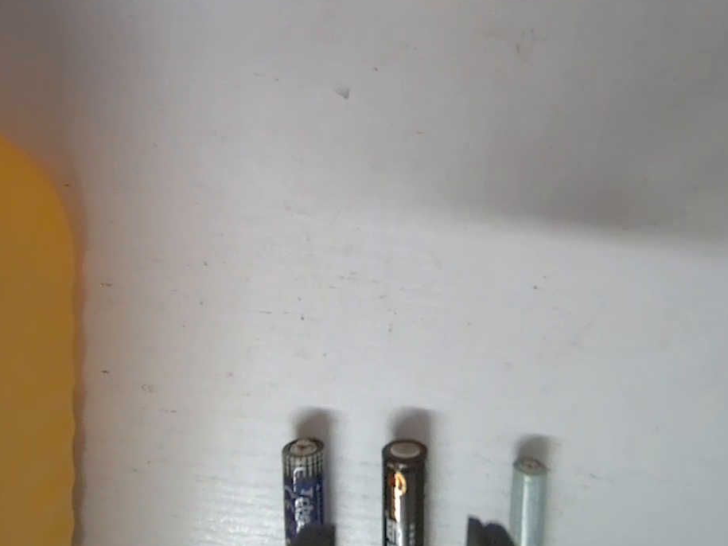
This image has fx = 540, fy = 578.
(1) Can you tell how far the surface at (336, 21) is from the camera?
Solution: 16.0cm.
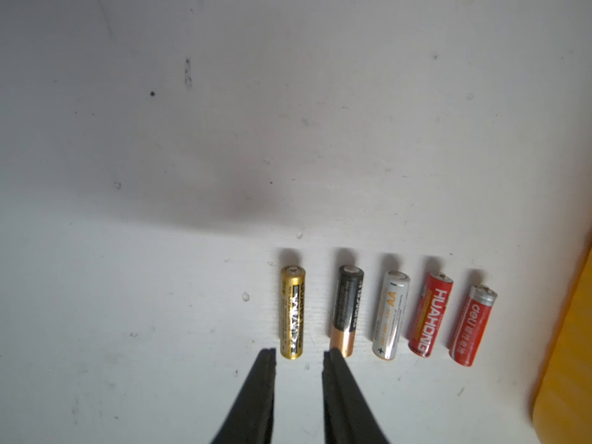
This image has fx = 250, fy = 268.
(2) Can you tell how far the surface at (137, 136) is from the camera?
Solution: 11.8cm.
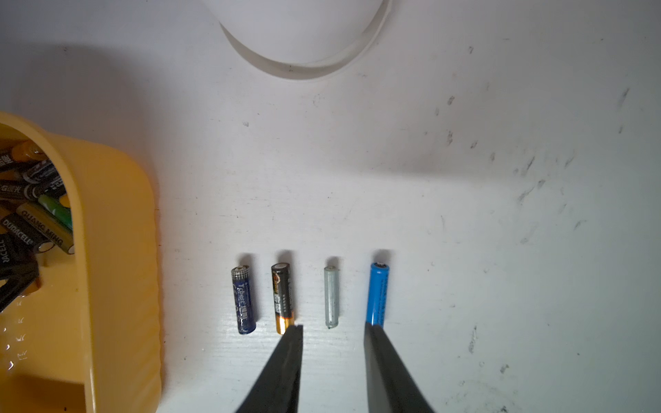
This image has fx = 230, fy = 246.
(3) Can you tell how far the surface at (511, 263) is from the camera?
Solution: 17.7cm.
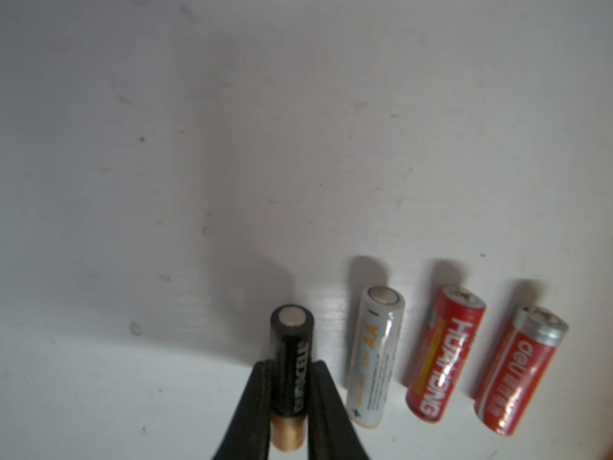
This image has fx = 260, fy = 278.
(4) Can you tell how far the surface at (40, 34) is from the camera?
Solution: 6.1cm.
